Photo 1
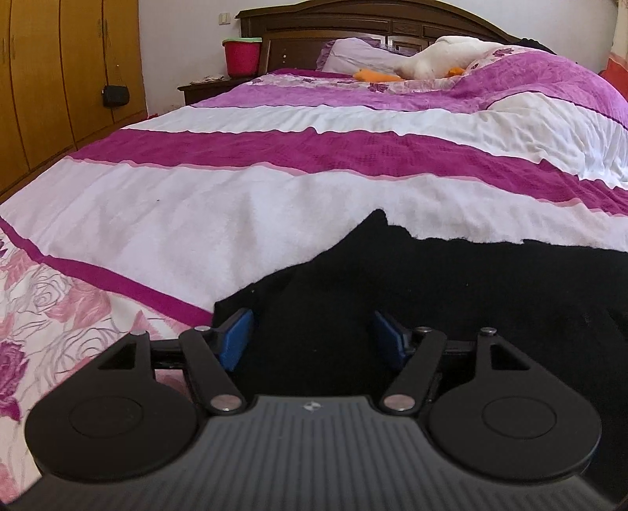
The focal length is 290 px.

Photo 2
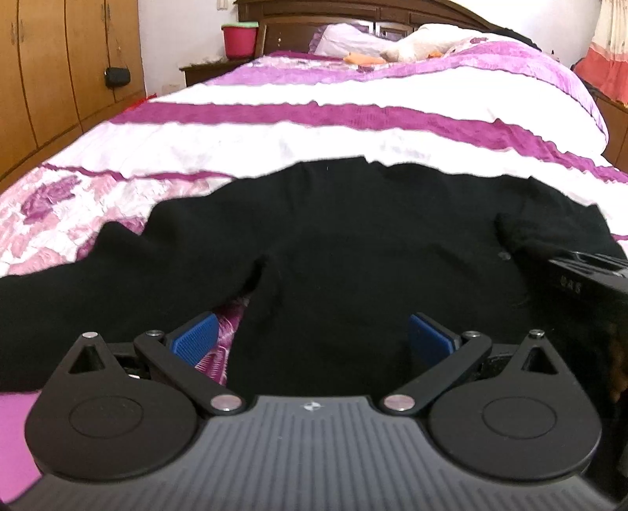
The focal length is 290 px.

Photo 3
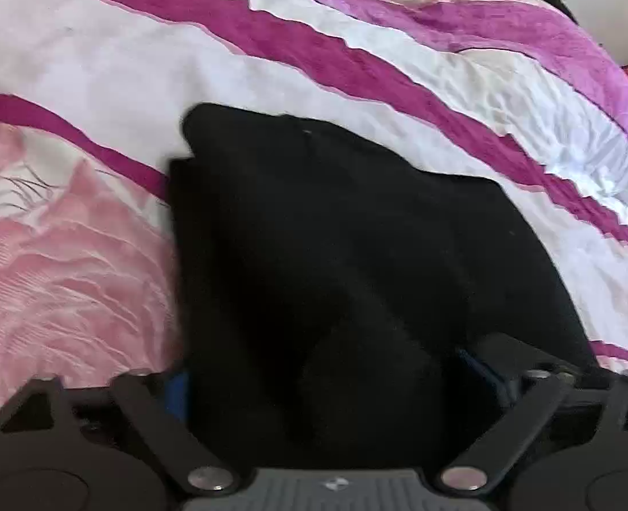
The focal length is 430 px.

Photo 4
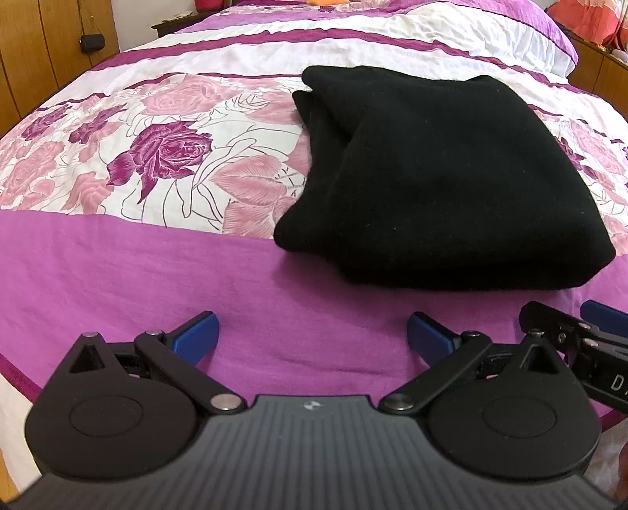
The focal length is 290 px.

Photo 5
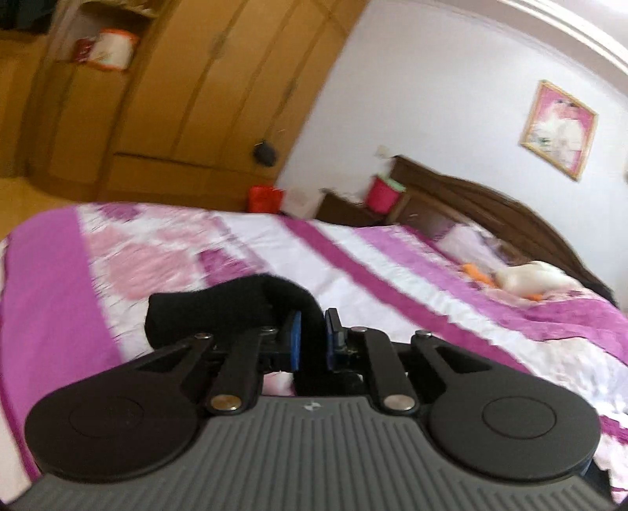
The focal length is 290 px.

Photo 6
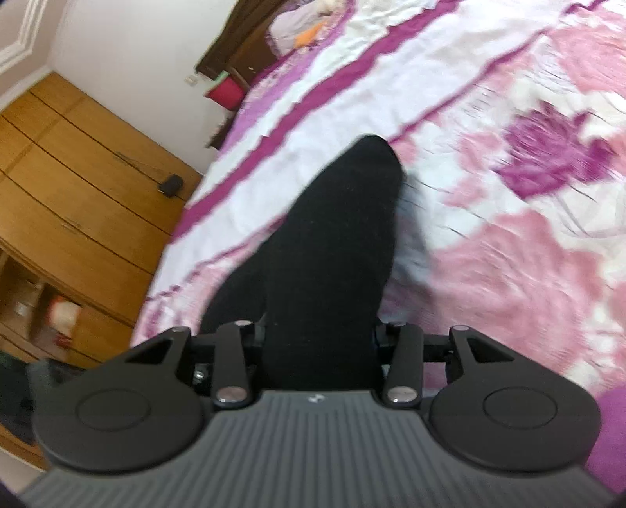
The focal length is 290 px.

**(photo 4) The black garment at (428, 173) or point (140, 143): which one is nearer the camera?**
That's the black garment at (428, 173).

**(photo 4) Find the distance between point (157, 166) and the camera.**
0.200 m or so.

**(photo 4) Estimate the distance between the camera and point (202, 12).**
It's about 1.408 m away.

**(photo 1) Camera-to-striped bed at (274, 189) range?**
The depth is 0.273 m.

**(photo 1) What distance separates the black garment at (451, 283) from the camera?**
It's about 0.160 m away.

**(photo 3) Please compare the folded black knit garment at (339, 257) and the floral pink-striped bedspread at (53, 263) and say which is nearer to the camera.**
The floral pink-striped bedspread is nearer.

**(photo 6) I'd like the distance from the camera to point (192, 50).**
Roughly 1.791 m.

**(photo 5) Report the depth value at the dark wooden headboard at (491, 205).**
The depth is 1.874 m.

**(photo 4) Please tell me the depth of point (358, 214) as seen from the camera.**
Roughly 0.123 m from the viewpoint.

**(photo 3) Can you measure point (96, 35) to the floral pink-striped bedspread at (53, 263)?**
I'd say 0.198 m.

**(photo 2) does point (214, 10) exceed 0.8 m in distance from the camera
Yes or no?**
yes

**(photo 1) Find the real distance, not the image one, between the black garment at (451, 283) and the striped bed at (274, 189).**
Approximately 0.181 m.

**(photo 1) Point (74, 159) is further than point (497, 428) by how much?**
by 0.384 m

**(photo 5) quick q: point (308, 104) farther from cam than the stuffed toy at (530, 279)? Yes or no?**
yes

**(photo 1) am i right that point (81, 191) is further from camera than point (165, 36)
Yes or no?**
no

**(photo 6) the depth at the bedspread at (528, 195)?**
Around 0.145 m.

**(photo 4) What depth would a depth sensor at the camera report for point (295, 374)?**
The depth is 0.133 m.

